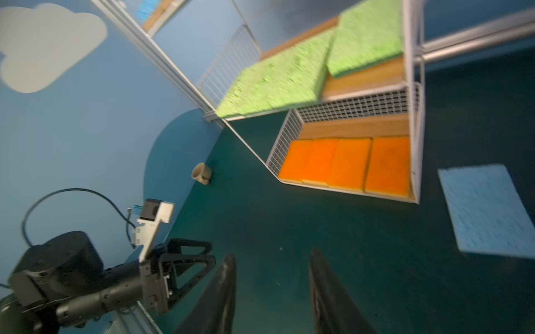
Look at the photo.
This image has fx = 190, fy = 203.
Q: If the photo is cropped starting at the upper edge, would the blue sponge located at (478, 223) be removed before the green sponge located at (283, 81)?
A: no
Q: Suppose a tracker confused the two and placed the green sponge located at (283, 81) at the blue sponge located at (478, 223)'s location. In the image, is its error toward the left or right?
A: right
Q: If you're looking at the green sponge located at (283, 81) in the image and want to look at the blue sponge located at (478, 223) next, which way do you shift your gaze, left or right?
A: right
